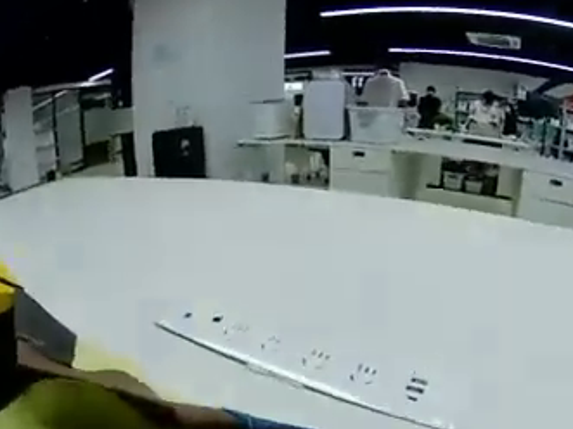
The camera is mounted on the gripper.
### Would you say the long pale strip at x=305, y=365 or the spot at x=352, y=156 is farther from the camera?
spot at x=352, y=156

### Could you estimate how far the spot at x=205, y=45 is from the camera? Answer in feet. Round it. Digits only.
8

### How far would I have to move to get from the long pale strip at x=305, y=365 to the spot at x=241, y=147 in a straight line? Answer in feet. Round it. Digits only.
9

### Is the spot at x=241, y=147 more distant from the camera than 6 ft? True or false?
true

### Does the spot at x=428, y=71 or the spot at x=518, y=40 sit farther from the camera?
spot at x=428, y=71

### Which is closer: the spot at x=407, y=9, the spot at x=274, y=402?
spot at x=274, y=402

